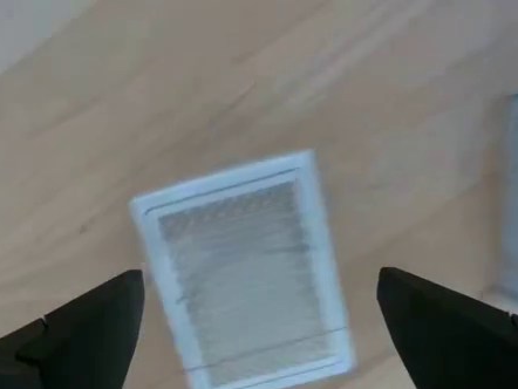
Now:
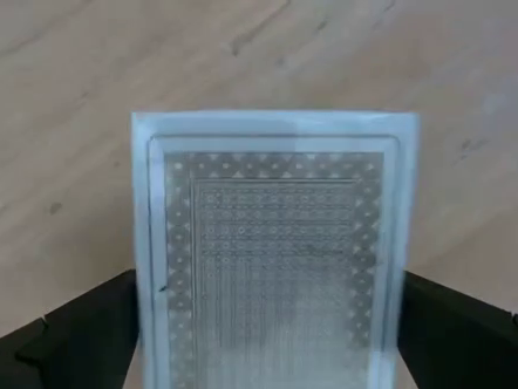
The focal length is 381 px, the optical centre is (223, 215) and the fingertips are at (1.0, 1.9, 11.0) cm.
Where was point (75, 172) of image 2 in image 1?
[100, 204]
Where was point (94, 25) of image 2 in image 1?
[117, 105]
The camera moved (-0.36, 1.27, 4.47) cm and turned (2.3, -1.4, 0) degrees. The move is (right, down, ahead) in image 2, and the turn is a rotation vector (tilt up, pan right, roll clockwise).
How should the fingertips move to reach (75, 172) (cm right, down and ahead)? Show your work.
In image 1: (100, 204)
Lens distortion: small
Without the rotation = (100, 204) rotated by (-2.3, 1.4, 0) degrees = (110, 219)
Disparity in y = 219 - 172 = 47 px
Pixels from centre = 219 - 215 = 4 px
Depth = (focal length × move down - pixels from centre × move ahead) / disparity = (381 × 1.27 - 4 × 4.47) / 47 = (483.87 - 17.88) / 47 = 465.99 / 47 = 9.9 cm
Right of the camera = (x - centre x) × depth / focal length = (75 - 223) × 9.9 / 381 = -3.8 cm
Down from the camera = (y - centre y) × depth / focal length = (172 - 215) × 9.9 / 381 = -1.1 cm
Offset = (right, down, depth) - fingertips = (-3.8, -1.1, 9.9) - (1.0, 1.9, 11.0) = (-4.8, -3.0, -1.1) cm
Between the fingers? no
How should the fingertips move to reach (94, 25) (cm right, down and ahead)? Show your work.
In image 1: (117, 105)
Lens distortion: small
Without the rotation = (117, 105) rotated by (-2.3, 1.4, 0) degrees = (128, 122)
Disparity in y = 122 - 25 = 97 px
Pixels from centre = 122 - 215 = -93 px
Depth = (focal length × move down - pixels from centre × move ahead) / disparity = (381 × 1.27 - (-93) × 4.47) / 97 = (483.87 - (-415.71)) / 97 = 899.58 / 97 = 9.3 cm
Right of the camera = (x - centre x) × depth / focal length = (94 - 223) × 9.3 / 381 = -3.1 cm
Down from the camera = (y - centre y) × depth / focal length = (25 - 215) × 9.3 / 381 = -4.6 cm
Offset = (right, down, depth) - fingertips = (-3.1, -4.6, 9.3) - (1.0, 1.9, 11.0) = (-4.1, -6.5, -1.7) cm
Between the fingers? no
